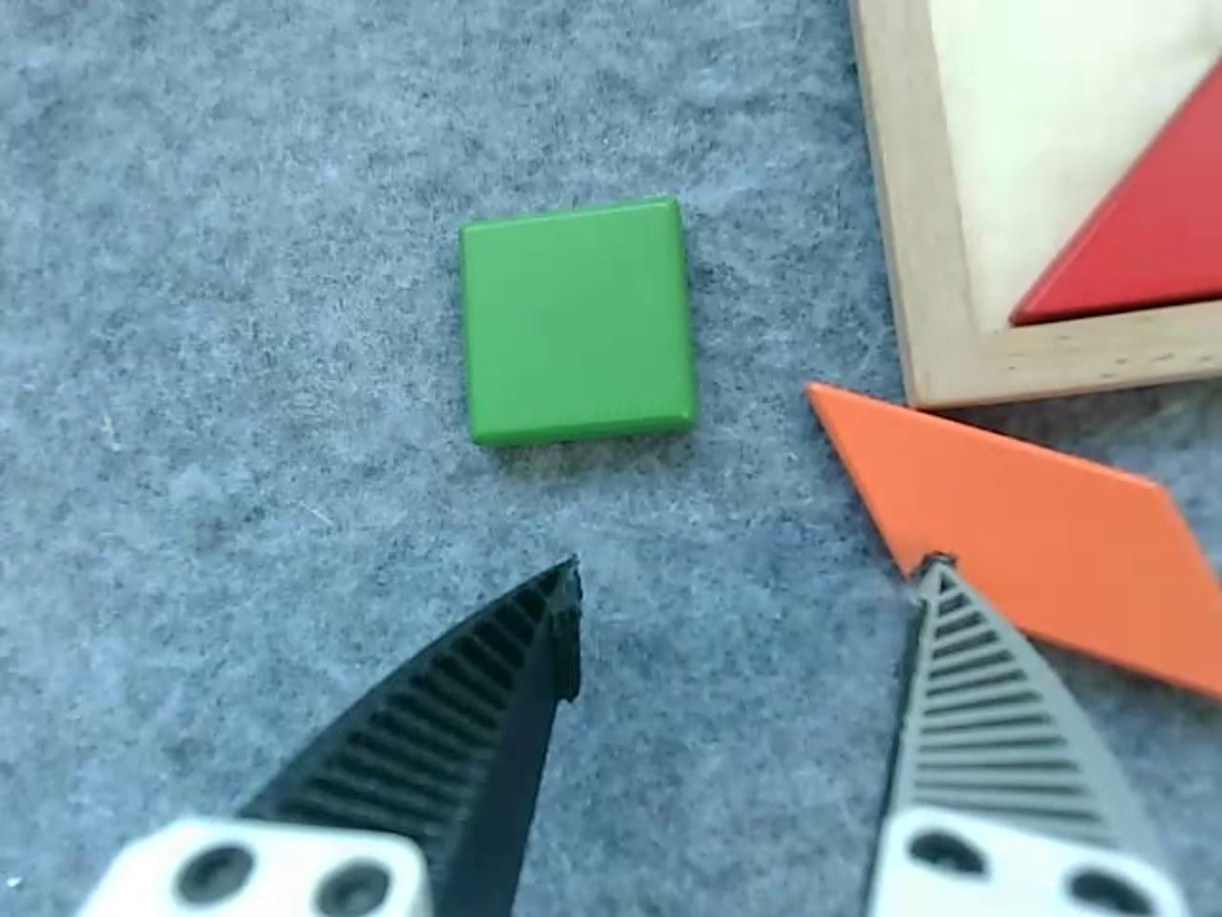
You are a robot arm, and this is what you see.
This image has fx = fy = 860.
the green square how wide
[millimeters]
approx. 34mm
